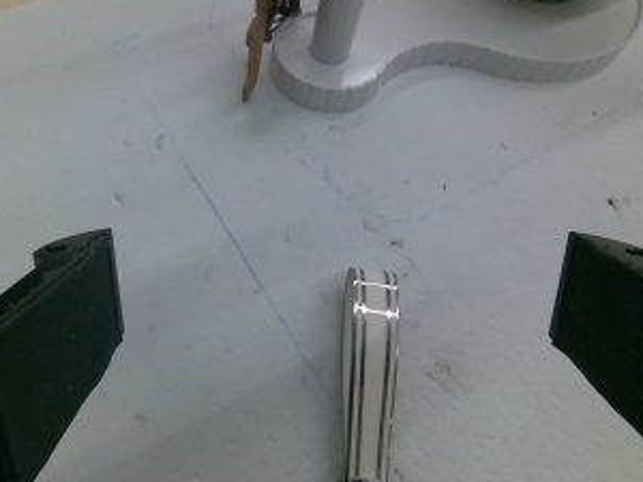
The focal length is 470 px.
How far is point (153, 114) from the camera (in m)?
0.222
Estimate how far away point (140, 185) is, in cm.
20.4
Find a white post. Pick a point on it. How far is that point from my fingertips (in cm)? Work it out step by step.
Where the fingertips would meet: pixel (329, 255), depth ≈ 11.4 cm
White post: pixel (329, 50), depth ≈ 22.4 cm
Forward = object depth - fingertip depth = 22.4 - 11.4 = 11.0 cm
Right of the fingertips ≈ 0.9 cm
Down from the fingertips ≈ -9.2 cm
Straight-line distance = sqrt(forward^2 + right^2 + down^2) = sqrt(11.0^2 + 0.9^2 + (-9.2)^2) = 14.4 cm
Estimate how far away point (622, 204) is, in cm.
22.6
